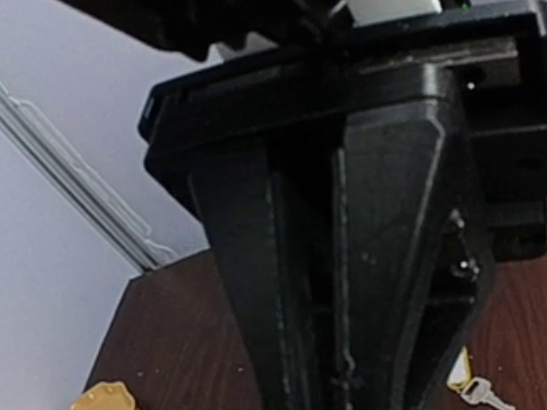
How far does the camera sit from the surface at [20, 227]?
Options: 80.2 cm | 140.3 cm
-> 80.2 cm
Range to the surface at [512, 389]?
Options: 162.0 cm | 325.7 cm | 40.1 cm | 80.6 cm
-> 40.1 cm
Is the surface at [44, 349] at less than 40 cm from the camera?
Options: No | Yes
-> No
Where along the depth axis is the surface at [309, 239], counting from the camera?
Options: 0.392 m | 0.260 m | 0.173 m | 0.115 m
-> 0.115 m
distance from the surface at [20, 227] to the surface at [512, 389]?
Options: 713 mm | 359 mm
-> 713 mm
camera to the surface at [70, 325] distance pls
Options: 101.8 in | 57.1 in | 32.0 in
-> 32.0 in
